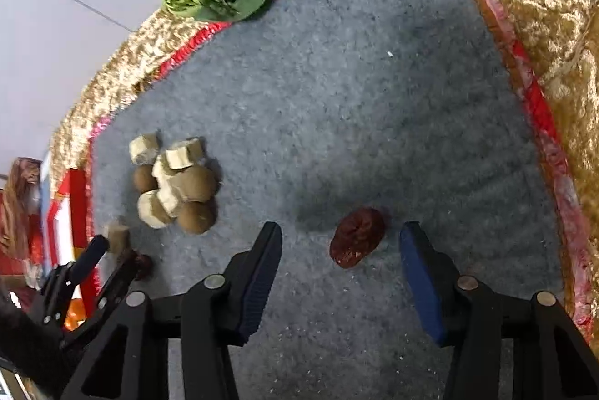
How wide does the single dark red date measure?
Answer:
20 mm
